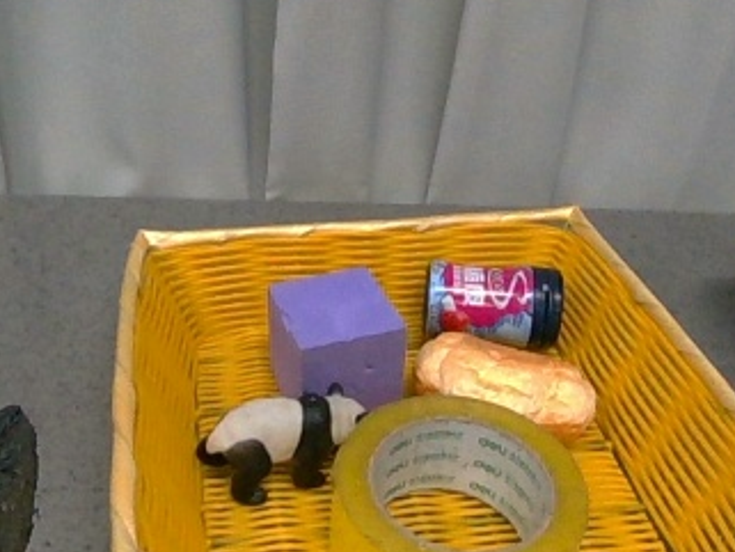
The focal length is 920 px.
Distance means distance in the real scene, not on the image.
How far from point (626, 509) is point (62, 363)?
12.53 inches

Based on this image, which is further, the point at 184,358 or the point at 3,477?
the point at 184,358

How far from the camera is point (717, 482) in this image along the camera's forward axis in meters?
0.43

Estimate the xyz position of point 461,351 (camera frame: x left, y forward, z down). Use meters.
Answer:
(-0.048, 0.477, 0.039)

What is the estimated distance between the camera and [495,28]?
0.63 meters

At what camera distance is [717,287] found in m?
0.65

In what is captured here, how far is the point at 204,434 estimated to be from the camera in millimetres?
477

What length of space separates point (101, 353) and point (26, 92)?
236mm

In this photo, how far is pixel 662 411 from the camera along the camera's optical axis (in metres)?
0.47

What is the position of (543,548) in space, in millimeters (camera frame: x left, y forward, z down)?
(-71, 374, 110)

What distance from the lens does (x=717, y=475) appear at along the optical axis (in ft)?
1.42

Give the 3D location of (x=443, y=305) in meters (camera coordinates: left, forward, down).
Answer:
(-0.043, 0.526, 0.017)

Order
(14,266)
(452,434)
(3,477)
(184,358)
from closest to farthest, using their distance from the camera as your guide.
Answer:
(3,477) < (452,434) < (184,358) < (14,266)

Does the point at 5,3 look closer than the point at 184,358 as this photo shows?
No

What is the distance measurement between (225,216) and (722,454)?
1.274ft

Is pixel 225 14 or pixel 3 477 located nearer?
pixel 3 477

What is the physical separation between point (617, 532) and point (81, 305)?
0.34m

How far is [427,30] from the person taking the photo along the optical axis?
2.130 feet

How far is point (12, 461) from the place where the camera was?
8.8 centimetres

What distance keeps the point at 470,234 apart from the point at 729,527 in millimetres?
232

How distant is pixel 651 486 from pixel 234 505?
207 mm

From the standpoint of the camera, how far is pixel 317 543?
1.406 feet

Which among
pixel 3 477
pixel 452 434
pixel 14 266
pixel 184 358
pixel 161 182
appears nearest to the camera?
pixel 3 477
